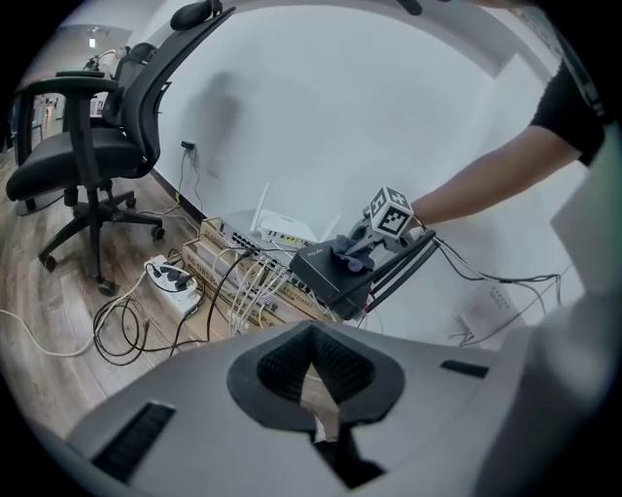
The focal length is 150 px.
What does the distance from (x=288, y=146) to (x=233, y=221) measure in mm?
357

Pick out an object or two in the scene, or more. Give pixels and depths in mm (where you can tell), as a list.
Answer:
- dark router (326, 273): 285 mm
- grey-blue cloth (351, 251): 363 mm
- office chair (98, 155)

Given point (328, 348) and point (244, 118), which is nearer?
point (328, 348)

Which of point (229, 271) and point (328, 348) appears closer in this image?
point (328, 348)

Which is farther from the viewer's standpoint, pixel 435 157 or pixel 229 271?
pixel 435 157

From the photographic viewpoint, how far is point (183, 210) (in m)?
0.77

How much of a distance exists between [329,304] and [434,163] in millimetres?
532

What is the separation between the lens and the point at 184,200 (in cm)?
74.8

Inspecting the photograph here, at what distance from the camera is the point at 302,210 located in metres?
0.56

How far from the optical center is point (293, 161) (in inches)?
19.47

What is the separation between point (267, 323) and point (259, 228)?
259 millimetres

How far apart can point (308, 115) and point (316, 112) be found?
0.03m

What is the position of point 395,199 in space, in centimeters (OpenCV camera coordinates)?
(16.2, -9.5, 25.2)

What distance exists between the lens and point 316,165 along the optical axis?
47.7cm

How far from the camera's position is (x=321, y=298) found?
0.28m

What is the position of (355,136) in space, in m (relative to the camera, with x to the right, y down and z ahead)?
(0.145, -0.369, 0.401)

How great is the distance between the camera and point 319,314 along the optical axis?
35.3cm

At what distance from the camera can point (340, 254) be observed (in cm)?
38.5
